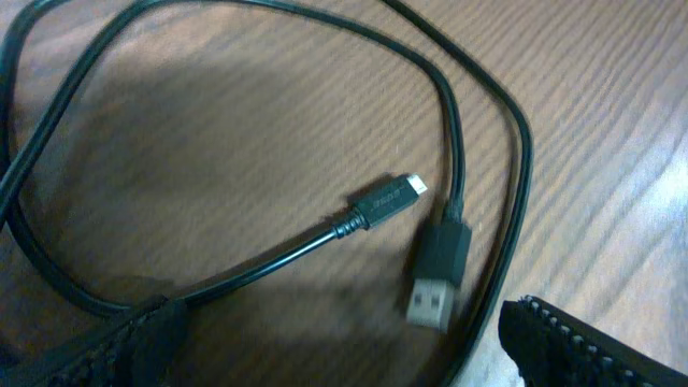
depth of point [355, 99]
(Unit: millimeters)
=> Around 136 mm.
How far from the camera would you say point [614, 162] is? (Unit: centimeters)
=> 14.7 cm from the camera.
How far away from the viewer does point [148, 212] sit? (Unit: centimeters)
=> Approximately 10.9 cm.
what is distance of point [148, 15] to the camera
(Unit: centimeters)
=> Depth: 13.3 cm.
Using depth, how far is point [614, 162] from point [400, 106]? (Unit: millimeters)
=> roughly 95 mm
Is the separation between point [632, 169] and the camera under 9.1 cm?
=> no
